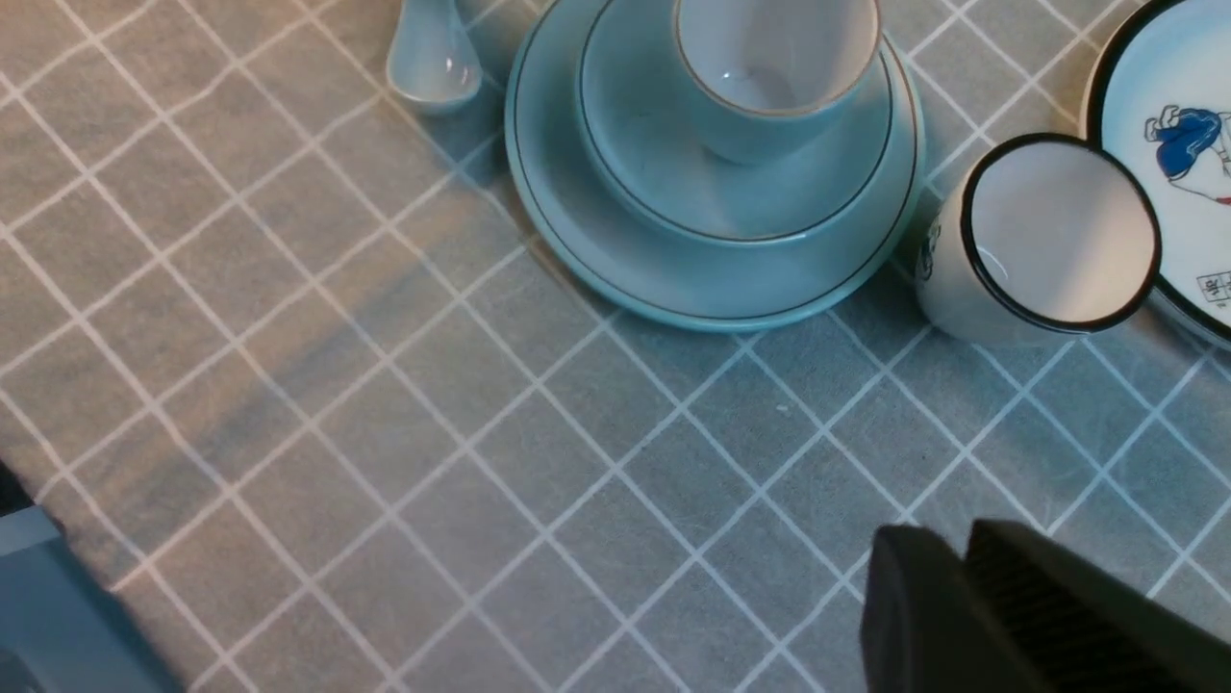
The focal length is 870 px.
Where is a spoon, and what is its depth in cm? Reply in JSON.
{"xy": [434, 70], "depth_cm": 38.3}
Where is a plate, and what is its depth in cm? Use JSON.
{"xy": [698, 285], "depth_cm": 36.7}
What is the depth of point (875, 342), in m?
0.39
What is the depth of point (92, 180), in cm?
36.7
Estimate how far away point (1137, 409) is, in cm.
39.4
